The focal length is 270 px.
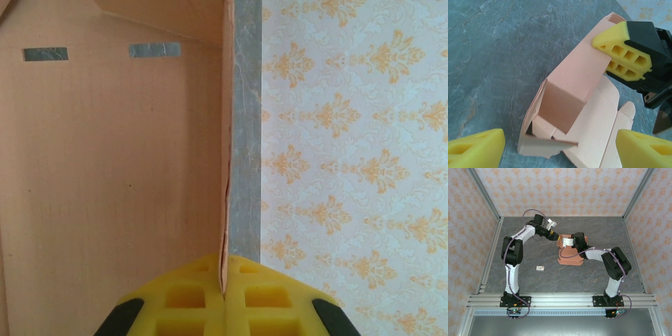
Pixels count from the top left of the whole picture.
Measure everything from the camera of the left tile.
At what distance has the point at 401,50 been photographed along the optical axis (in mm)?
324

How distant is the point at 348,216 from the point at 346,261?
7.1 centimetres

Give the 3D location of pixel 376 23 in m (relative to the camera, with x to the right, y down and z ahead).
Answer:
(0.183, -0.174, 0.329)

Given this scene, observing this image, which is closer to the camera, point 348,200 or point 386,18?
point 386,18

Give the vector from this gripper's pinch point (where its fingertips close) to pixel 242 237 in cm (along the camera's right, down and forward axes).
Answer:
(2.1, 6.1, 27.2)

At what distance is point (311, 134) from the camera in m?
0.390

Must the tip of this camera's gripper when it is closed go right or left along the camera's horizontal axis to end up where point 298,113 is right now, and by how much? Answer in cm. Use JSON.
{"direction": "right", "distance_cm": 10.2}

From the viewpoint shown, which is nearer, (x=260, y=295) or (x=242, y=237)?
(x=260, y=295)

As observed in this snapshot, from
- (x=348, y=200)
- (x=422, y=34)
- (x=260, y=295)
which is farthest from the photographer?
(x=348, y=200)

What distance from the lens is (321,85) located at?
1.219ft

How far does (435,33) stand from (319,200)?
0.244 m

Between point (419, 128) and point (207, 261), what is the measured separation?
0.353 meters

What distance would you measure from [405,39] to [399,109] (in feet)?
0.266

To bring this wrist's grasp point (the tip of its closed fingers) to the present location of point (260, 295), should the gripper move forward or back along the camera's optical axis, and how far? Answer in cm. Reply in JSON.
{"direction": "back", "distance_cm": 2.1}

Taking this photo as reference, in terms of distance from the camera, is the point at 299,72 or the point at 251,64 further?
the point at 299,72

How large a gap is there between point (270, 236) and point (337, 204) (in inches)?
4.85

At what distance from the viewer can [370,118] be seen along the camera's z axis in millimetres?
353

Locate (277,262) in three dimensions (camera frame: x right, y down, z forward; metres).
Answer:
(0.085, 0.160, 0.453)

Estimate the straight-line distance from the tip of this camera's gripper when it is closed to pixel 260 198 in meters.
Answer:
0.325

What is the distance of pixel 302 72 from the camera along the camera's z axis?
14.90 inches

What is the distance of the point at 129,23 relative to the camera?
0.113 meters

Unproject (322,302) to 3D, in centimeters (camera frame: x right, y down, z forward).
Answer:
(2.2, 3.2, 6.3)

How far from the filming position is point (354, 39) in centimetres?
34.3

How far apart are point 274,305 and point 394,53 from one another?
0.362m

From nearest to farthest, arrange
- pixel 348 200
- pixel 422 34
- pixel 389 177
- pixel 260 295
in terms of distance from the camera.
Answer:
pixel 260 295, pixel 422 34, pixel 389 177, pixel 348 200

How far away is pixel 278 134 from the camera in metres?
0.410

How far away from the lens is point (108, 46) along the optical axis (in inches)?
4.37
